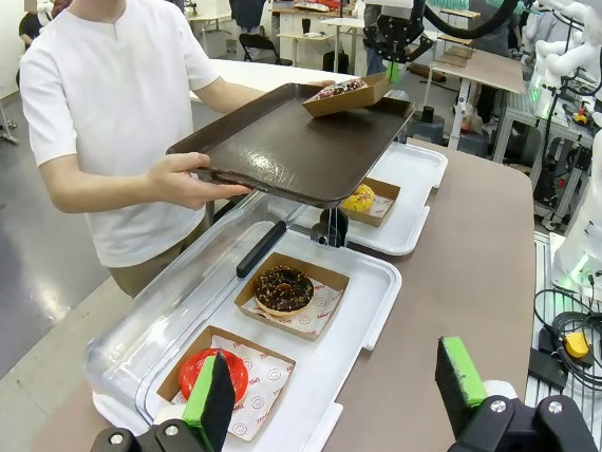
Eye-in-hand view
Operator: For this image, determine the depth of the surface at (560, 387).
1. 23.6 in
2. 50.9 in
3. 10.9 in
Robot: 1. 23.6 in
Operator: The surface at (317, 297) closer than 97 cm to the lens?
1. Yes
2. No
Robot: 1. Yes
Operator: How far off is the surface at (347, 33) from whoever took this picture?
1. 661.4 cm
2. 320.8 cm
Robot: 2. 320.8 cm
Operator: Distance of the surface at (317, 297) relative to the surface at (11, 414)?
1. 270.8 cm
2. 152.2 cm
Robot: 2. 152.2 cm
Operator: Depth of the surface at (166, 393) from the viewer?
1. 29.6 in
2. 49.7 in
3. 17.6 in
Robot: 3. 17.6 in
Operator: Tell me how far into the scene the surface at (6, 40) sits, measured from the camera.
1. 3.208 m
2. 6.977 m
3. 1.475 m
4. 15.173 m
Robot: 1. 3.208 m
